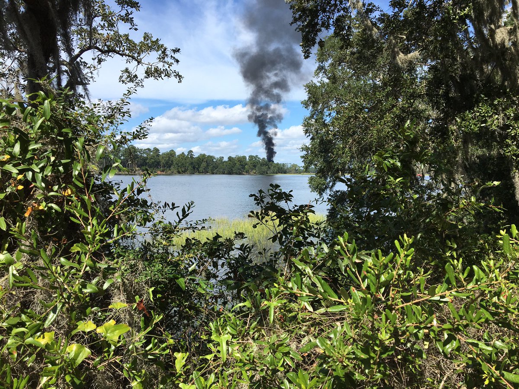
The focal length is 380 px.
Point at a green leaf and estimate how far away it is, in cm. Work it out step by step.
Position in the image: (112, 331)
Edge pixels: (95, 331), (129, 330)
Apparent size = sqrt((129 - 95)**2 + (331 - 330)**2) = 34 px
Real size ~ 10.0 cm
Depth = focal length * real size / apparent size = 380 * 10.0 / 34 = 111.8 cm
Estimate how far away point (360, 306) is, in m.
1.094
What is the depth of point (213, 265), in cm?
144.2
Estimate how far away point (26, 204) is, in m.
1.227
